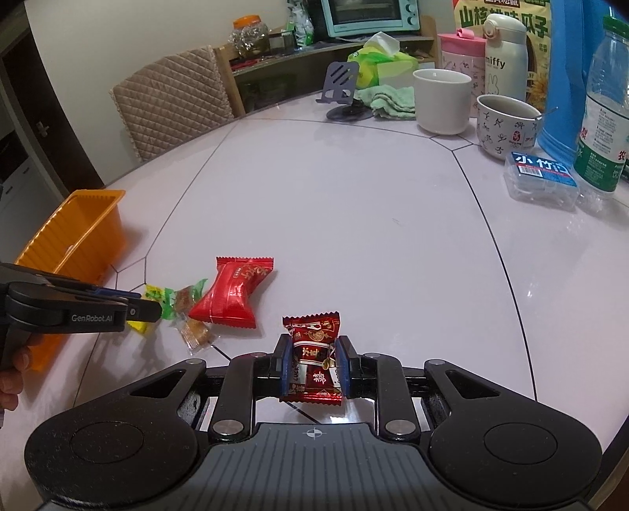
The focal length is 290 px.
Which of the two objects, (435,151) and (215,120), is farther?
(215,120)

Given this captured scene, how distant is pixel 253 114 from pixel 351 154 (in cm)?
31.9

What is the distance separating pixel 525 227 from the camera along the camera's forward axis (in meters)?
0.23

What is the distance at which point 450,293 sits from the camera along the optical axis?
0.667 ft

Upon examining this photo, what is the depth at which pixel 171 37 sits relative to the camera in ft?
2.75

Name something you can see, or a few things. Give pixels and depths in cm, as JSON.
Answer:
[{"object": "dark red candy", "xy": [313, 360], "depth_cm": 12.5}]

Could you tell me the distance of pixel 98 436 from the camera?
0.142 feet

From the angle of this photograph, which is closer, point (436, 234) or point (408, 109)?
point (436, 234)

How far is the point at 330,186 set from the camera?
0.32 metres

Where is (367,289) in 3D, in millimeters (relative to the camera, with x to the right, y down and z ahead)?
(41, 14, 221)

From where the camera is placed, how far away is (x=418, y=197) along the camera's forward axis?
278 mm

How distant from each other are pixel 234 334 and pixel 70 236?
389mm

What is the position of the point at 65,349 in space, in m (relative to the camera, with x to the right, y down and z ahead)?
(-0.283, 0.089, 0.238)

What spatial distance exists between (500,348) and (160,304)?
10.31 inches

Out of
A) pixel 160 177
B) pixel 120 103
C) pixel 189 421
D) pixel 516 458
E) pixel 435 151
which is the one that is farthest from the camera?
pixel 120 103

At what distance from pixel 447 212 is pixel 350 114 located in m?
0.29

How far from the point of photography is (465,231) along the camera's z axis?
0.780ft

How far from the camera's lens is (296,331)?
14.3cm
